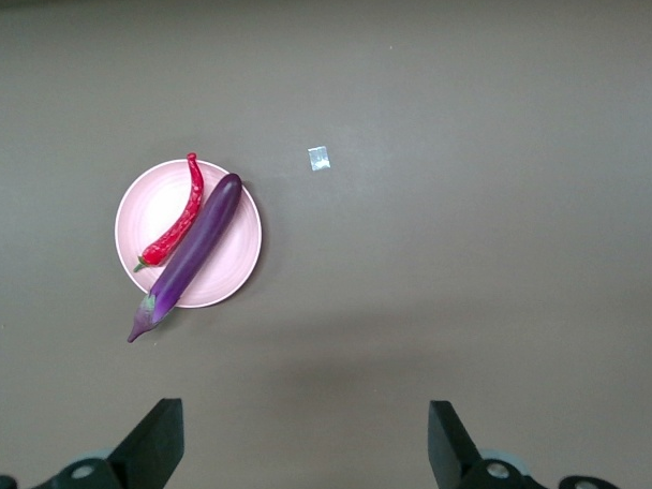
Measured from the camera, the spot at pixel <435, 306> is 56.5 cm away.
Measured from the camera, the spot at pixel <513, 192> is 55.3 cm away.
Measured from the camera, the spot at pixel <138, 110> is 57.9 cm away.
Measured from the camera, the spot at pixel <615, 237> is 54.5 cm away.
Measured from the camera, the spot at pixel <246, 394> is 58.5 cm away.
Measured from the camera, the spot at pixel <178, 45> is 57.2 cm away.
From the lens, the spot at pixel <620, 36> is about 53.8 cm away.
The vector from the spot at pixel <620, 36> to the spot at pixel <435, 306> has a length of 42.7 cm.
